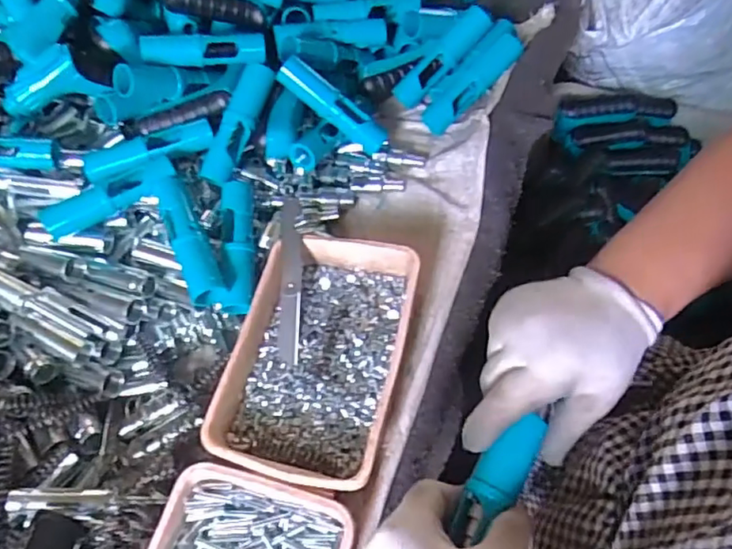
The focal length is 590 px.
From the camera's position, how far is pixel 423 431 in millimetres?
466

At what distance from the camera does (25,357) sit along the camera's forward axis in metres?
0.493

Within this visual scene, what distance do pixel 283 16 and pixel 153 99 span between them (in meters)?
0.166

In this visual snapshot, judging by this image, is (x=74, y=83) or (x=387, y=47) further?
(x=387, y=47)

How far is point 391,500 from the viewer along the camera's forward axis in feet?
1.418

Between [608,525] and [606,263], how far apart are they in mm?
192

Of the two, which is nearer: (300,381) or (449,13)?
(300,381)

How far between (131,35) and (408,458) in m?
0.482

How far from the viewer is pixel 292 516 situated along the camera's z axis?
42.7 cm

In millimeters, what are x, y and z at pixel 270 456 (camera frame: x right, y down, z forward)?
(-75, 142, 458)

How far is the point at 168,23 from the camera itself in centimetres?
63.8

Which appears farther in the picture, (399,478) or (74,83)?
(74,83)

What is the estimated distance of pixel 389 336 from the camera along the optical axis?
492 mm

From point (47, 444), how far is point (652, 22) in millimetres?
806

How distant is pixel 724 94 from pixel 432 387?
0.722 meters

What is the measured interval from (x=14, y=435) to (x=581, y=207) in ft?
2.293

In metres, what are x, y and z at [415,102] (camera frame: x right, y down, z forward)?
(0.052, -0.184, 0.626)

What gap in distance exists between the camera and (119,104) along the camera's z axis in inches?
22.35

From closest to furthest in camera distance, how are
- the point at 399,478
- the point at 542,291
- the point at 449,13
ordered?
1. the point at 542,291
2. the point at 399,478
3. the point at 449,13

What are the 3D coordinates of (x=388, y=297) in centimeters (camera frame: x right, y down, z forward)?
(2.0, 2.0, 51.4)

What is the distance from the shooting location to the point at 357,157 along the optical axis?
1.960ft

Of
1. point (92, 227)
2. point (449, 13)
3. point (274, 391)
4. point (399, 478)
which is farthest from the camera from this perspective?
point (449, 13)

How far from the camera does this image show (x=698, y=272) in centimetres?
37.5
